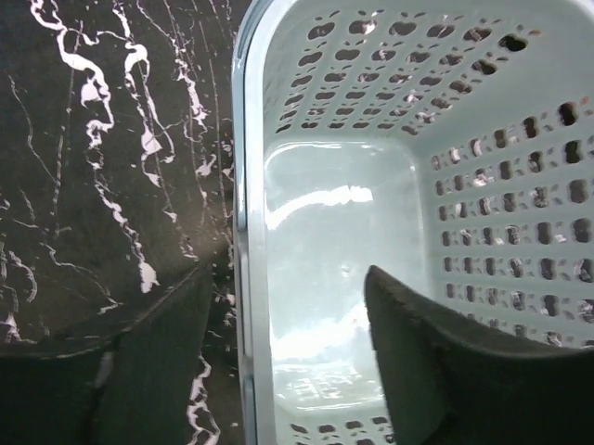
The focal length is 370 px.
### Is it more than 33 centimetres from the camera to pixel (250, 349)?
No

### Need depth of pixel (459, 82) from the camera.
23.5 centimetres

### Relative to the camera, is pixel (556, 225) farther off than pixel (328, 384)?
No

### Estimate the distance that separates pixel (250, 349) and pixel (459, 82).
21.2 centimetres

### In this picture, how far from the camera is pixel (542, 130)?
21.6 centimetres

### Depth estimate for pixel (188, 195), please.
29.9 centimetres

